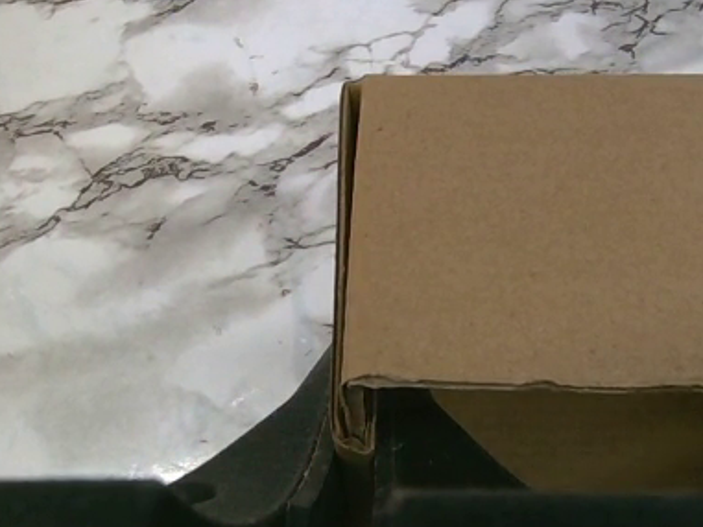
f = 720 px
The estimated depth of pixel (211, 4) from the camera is 24 cm.
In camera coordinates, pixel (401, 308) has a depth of 9 cm.
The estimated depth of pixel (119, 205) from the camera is 22 cm.
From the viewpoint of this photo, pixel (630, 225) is 9 cm away.
